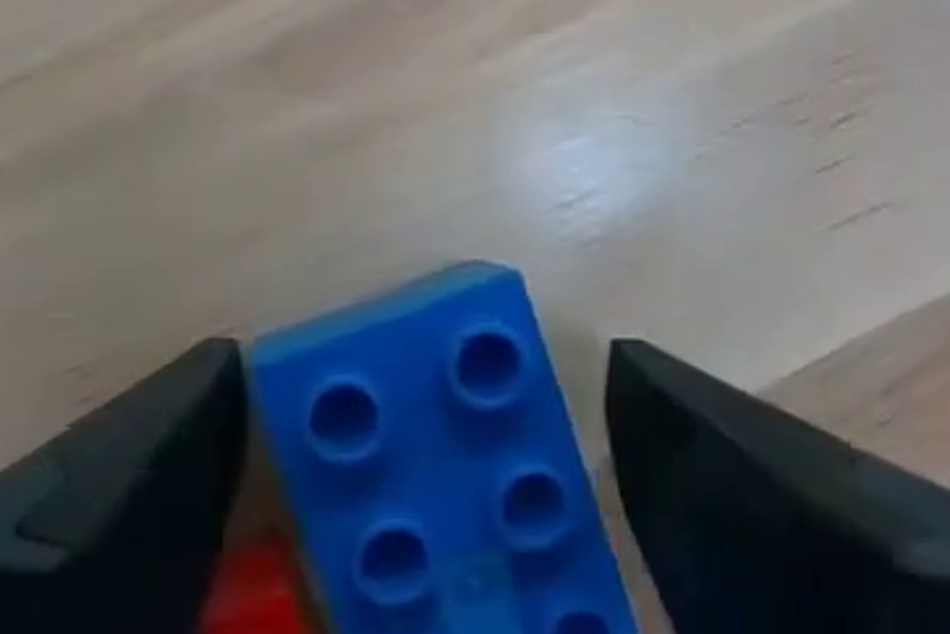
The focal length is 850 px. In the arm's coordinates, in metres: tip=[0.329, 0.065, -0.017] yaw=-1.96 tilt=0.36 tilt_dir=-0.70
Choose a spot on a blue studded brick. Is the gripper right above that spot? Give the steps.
Blue studded brick: pixel (454, 504)
Going straight down, the gripper lands at: (431, 383)
Offset right in the image ≈ -0.002 m
Offset up in the image ≈ -0.008 m
Image right, in the arm's axes = (cos(yaw), sin(yaw)) = (cos(-1.96), sin(-1.96)) = (-0.379, -0.925)
Image up, in the arm's axes = (-sin(yaw), cos(yaw)) = (0.925, -0.379)
Move = offset right × image right + offset up × image up = -0.002 × (-0.379, -0.925) + (-0.008) × (0.925, -0.379) = (-0.007, 0.005) m
New position = tip + move = (0.329, 0.065) + (-0.007, 0.005) = (0.322, 0.070) m
Length of the move = √((-0.007)² + 0.005²) = 0.009 m
Lined up (within 0.02 m)? 0.009 < 0.02, so yes
